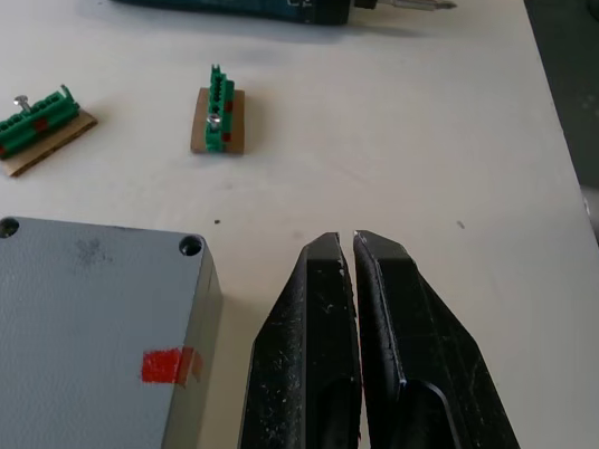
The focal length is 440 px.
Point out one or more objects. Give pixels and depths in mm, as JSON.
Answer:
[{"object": "flat grey lid", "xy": [68, 335], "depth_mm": 131}]

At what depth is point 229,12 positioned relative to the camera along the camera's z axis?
0.282m

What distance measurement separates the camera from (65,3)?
28.5 centimetres

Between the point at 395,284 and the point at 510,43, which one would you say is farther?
the point at 510,43

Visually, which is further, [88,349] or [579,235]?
[579,235]

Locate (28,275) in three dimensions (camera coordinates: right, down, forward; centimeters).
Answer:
(-8.6, 1.6, 13.9)

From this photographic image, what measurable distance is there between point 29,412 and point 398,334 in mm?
110

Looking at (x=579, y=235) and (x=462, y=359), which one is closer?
(x=462, y=359)

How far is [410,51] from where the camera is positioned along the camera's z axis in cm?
27.7

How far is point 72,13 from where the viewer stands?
28.0cm

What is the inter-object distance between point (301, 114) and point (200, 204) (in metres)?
0.079

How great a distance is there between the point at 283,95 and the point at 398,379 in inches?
8.57

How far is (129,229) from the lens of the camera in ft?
0.489

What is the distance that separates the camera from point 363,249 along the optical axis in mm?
88

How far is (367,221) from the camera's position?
21.7 cm

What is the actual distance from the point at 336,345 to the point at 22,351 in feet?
0.357

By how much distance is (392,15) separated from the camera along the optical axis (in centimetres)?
29.3

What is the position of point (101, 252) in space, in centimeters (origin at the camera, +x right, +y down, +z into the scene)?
(-6.5, 0.9, 14.4)
